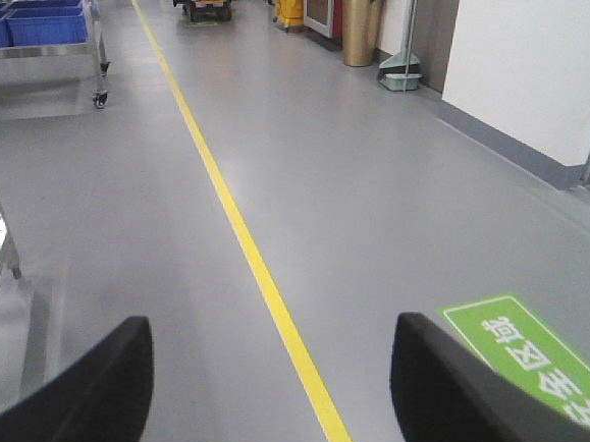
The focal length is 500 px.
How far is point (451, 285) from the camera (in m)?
1.707
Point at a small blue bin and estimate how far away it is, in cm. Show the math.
Position in the image: (35, 25)
Edges: (11, 28), (85, 24)
Span in pixels = √((85 - 11)² + (28 - 24)²) = 74 px
True span ≈ 41.8 cm
Distance = focal length × true span / span in pixels = 500 × 41.8 / 74 = 282.4 cm
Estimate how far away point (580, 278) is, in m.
1.752
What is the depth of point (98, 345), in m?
0.097
